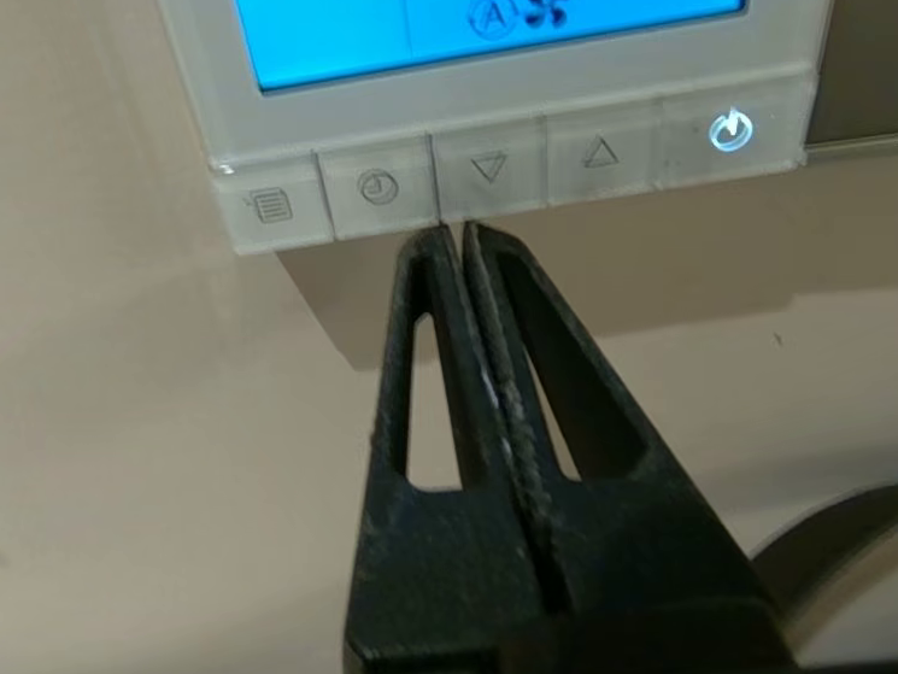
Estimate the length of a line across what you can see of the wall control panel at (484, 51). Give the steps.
True span ≈ 8.4 cm
Opposite edges: (175, 51), (822, 51)
Apparent span = 822 - 175 = 647 px
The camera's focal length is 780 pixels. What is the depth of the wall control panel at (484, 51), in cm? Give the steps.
Depth = focal length × true span / apparent span = 780 × 8.4 / 647 = 10.1 cm
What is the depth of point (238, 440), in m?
0.168
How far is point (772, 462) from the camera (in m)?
0.180
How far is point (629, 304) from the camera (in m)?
0.149
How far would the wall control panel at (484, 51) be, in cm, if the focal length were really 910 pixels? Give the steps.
Depth = focal length × true span / apparent span = 910 × 8.4 / 647 = 11.8 cm
